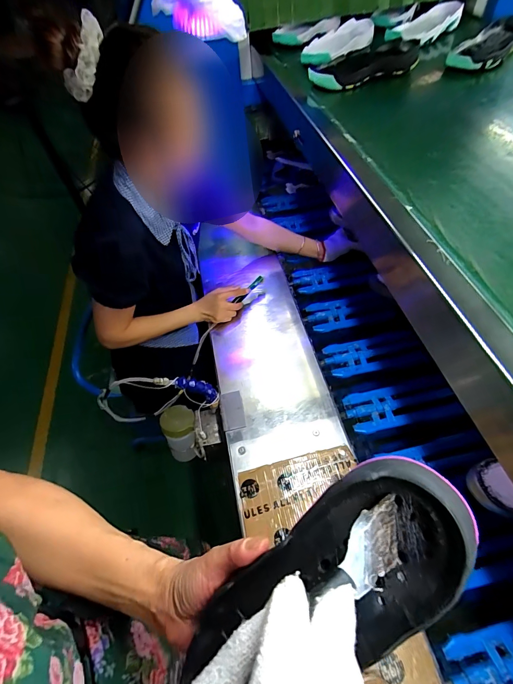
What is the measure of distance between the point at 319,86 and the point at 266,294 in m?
0.474

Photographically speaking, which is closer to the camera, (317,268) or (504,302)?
(504,302)

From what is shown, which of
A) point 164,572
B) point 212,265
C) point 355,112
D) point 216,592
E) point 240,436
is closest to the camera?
point 216,592

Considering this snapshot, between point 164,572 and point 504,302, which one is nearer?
point 164,572

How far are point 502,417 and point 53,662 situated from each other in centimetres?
82.4

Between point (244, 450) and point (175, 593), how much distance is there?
1.317 feet

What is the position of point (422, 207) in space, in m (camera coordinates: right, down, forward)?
(0.228, -0.185, 0.454)

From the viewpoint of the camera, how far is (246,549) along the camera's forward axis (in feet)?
0.770

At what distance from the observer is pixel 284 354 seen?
0.784 m

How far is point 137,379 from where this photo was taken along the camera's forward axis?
24.39 inches

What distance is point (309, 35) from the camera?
90.0 centimetres

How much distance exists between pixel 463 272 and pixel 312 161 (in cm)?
111.0

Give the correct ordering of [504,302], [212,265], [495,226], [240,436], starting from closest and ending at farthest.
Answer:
[504,302] → [495,226] → [240,436] → [212,265]

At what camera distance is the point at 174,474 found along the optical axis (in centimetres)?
158.8

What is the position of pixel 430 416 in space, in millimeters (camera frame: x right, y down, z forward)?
(378, 162, 718)

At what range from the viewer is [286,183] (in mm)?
1227

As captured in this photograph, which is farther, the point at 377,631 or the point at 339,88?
the point at 339,88

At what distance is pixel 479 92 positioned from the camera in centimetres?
69.9

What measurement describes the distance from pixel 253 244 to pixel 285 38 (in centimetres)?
56.4

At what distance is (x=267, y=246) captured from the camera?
38.75 inches

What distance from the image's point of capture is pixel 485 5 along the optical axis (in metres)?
0.942

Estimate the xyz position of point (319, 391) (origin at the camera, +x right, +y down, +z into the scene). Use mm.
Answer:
(139, 109, 722)

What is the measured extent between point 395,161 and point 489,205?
16.4cm
